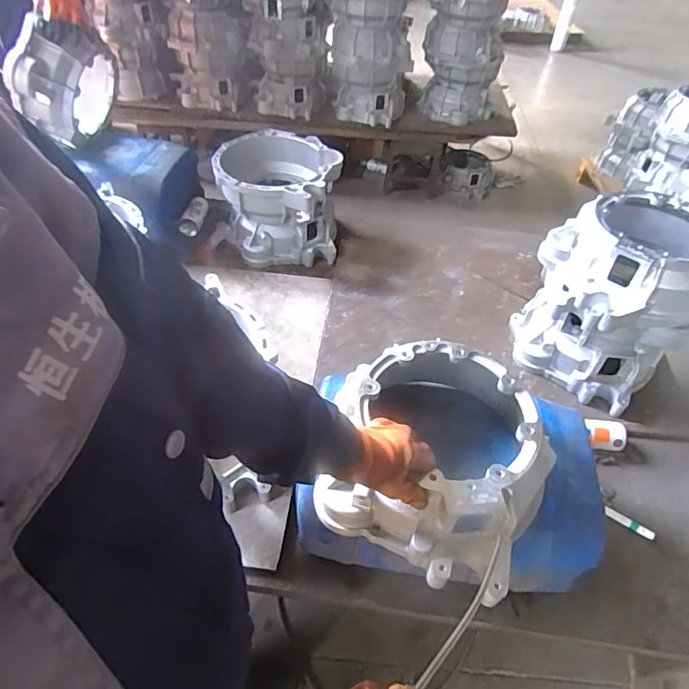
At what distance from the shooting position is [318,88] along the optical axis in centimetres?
232.4

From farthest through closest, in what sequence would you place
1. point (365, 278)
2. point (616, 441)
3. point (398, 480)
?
point (365, 278)
point (616, 441)
point (398, 480)

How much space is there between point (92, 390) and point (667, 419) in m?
1.273

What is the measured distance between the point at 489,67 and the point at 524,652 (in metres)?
2.253

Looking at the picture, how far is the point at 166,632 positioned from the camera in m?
0.229

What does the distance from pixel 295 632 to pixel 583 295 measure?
100.9cm

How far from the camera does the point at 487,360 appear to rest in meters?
0.744

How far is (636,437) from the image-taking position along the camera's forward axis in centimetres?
110.6

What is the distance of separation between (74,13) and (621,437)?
1.629 meters

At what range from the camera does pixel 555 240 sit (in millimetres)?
1060

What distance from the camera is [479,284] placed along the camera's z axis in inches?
56.81

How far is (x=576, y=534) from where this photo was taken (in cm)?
71.4

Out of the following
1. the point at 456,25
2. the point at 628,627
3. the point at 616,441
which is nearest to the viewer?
the point at 628,627

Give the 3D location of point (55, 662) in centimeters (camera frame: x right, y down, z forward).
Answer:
(-9.8, 10.8, 16.8)

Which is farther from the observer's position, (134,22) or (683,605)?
(134,22)

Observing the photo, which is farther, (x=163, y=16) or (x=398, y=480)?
(x=163, y=16)

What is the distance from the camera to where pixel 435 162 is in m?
2.586

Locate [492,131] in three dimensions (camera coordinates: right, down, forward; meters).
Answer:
(0.710, -1.018, 2.371)

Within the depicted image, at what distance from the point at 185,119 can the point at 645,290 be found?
2.259 metres

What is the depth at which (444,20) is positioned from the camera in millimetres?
2133

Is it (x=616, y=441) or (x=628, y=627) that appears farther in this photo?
(x=616, y=441)

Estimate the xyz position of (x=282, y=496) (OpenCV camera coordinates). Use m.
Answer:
(-0.118, 0.289, 0.942)

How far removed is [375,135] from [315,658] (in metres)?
2.178
